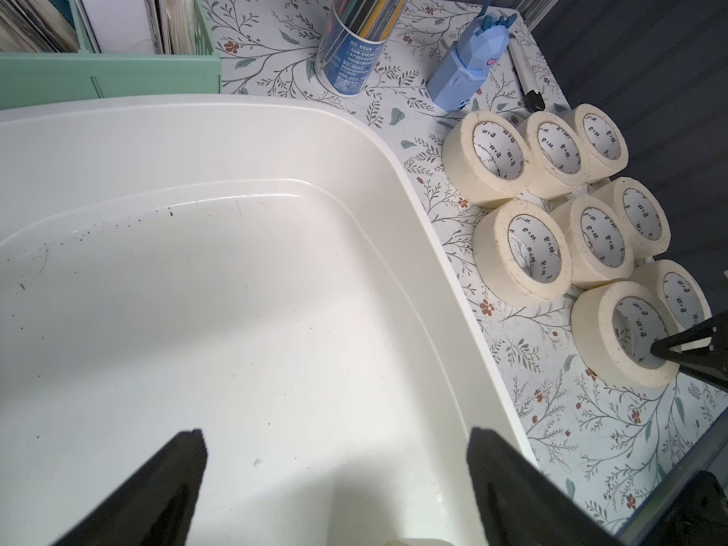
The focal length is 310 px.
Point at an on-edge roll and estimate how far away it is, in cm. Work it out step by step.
Location: (587, 219)
Edges: (580, 196), (607, 282)
Size in pixels = √((607 − 580)² + (282 − 196)²) = 90 px
Actual size ≈ 11.1 cm
Distance = focal length × actual size ÷ size in pixels = 310 × 11.1 ÷ 90 = 38.2 cm
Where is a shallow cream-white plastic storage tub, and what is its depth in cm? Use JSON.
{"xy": [164, 265], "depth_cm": 25.1}
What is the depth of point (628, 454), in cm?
35.6
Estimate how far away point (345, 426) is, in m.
0.26
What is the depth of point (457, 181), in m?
0.39
